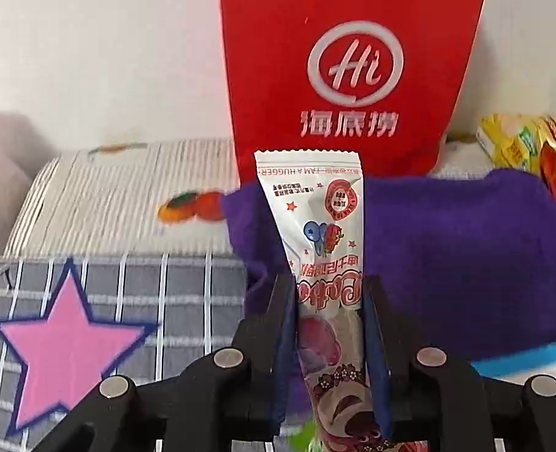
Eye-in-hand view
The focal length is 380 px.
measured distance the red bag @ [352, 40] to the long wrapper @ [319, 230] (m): 0.232
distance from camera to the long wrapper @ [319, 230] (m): 0.113
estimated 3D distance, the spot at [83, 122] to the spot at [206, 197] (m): 0.216
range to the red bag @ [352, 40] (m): 0.280
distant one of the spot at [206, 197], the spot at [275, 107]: spot at [206, 197]
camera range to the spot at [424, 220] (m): 0.377
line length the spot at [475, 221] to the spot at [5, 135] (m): 0.634
